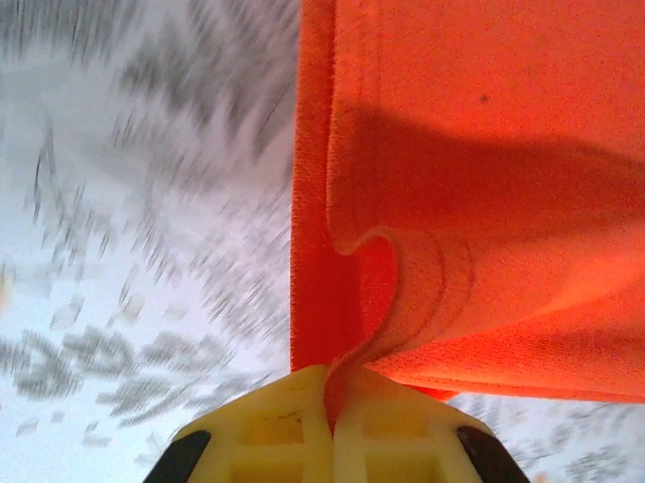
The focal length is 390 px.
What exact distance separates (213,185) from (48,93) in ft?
0.219

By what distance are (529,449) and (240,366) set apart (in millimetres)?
244

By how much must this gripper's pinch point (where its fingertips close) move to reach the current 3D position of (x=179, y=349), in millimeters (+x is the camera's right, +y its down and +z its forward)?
(-64, 11, 72)

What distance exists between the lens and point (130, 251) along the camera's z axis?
15.6cm

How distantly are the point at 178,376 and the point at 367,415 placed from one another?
121 millimetres

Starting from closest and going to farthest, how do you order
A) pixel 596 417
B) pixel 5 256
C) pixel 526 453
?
pixel 5 256 < pixel 526 453 < pixel 596 417

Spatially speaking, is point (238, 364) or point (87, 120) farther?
point (238, 364)

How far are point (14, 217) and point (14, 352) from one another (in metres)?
0.048

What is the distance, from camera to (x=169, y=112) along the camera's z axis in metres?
0.162

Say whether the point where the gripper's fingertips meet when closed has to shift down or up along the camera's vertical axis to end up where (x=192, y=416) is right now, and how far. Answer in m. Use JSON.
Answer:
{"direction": "down", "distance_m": 0.041}

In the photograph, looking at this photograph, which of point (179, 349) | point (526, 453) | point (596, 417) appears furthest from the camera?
point (596, 417)

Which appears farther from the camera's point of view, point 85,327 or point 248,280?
point 248,280

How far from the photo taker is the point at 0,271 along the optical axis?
0.136 meters

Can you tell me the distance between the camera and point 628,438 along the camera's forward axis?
36.9 cm

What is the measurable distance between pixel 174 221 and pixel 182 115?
0.148ft

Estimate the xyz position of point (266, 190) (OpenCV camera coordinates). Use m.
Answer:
(-0.028, -0.024, 0.184)

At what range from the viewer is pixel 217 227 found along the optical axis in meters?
0.173

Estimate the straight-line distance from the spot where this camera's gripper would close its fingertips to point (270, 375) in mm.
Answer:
102

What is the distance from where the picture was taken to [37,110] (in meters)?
0.140

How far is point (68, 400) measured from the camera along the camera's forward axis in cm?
14.6

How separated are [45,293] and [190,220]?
5.9cm

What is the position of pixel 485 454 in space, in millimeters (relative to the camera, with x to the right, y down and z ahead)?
(23, 31, 56)

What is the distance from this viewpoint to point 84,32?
14.6cm

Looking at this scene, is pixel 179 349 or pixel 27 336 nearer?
pixel 27 336

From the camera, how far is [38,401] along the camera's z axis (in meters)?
0.142

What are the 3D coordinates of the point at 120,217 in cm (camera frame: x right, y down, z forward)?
(-8.1, -1.0, 15.4)

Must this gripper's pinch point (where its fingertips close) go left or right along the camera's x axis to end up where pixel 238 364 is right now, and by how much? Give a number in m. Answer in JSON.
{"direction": "left", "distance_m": 0.042}
